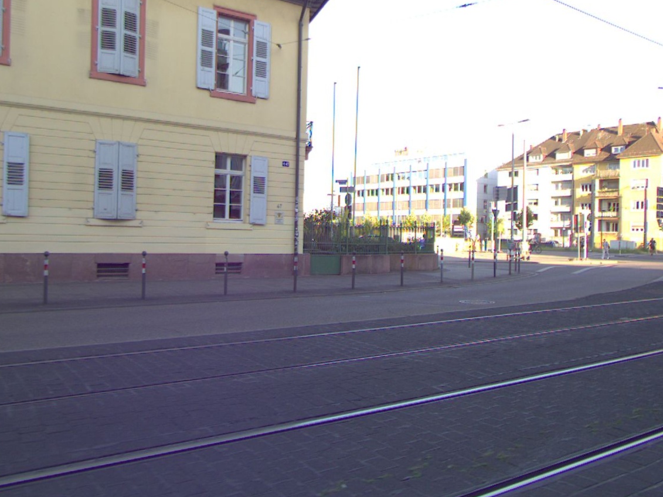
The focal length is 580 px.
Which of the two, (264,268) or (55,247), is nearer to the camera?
(55,247)

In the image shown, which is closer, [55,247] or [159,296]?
[159,296]

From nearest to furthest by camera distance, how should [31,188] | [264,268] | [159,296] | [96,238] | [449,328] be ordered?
[449,328], [159,296], [31,188], [96,238], [264,268]

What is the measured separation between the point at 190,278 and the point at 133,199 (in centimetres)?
264

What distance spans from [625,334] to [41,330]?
825cm

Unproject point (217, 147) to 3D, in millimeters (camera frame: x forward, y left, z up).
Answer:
(17051, 3455, 2924)

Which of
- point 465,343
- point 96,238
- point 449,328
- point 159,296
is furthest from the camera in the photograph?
point 96,238

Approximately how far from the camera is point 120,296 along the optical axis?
1179cm

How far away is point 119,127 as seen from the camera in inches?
600

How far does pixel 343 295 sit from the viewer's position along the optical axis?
13534 millimetres

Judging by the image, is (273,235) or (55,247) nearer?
(55,247)

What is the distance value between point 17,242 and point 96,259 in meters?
2.04

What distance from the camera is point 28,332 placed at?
7823 millimetres

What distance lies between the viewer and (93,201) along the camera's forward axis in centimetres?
1486

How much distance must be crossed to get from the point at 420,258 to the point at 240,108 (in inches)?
370

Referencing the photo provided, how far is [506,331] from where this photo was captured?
28.6 feet

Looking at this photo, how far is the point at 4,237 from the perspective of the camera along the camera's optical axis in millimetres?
13662

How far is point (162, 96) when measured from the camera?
626 inches

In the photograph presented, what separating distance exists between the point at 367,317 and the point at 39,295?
6953mm

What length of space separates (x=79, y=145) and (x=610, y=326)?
41.7ft

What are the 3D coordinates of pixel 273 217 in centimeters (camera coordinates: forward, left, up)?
(1829, 188, 96)

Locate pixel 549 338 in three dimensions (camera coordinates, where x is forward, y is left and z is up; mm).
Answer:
(8045, -2881, -1142)

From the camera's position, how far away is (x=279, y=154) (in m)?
18.3
